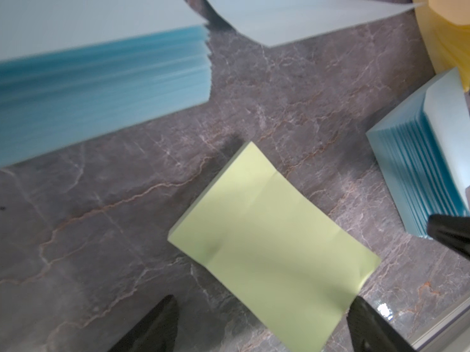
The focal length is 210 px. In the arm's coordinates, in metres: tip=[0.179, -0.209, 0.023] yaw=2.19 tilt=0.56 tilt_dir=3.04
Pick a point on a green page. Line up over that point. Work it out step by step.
Green page: pixel (268, 215)
Spot straight below the gripper: (249, 290)
Offset right in the image: about 0.003 m
Offset up in the image: about 0.039 m
Image right, in the arm's axes = (cos(yaw), sin(yaw)) = (cos(2.19), sin(2.19)) = (-0.580, 0.814)
Image up, in the arm's axes = (-sin(yaw), cos(yaw)) = (-0.814, -0.580)
Move = offset right * image right + offset up * image up = 0.003 * (-0.580, 0.814) + 0.039 * (-0.814, -0.580) = (-0.033, -0.020) m
Target = tip + move = (0.179, -0.209) + (-0.033, -0.020) = (0.146, -0.229) m
Length of the move = sqrt((-0.033)^2 + (-0.020)^2) = 0.039 m
Lined up before moving (within 0.02 m)? 0.039 >= 0.02, so no
